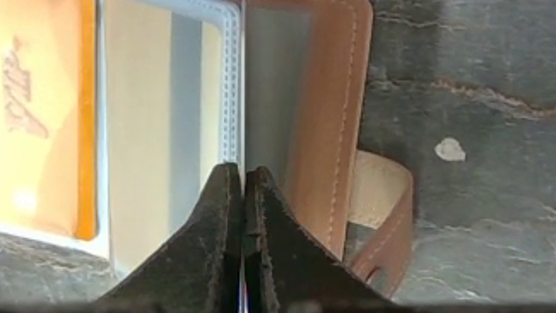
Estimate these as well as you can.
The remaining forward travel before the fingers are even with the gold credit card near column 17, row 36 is 68 mm.
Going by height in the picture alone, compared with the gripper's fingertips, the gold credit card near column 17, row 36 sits higher.
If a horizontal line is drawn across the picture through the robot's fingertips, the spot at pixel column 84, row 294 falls below it.
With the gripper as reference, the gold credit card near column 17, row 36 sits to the left.
